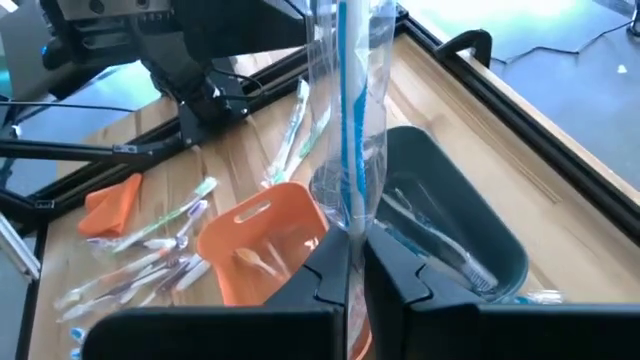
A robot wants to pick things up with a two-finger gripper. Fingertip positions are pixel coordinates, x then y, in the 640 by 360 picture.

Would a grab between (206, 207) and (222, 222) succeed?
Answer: No

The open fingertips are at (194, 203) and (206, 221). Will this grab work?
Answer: Yes

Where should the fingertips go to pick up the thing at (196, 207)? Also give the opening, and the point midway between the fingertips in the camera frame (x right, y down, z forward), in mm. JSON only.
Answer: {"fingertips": [[190, 204], [207, 224]], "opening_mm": 55, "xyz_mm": [-190, 51, 483]}

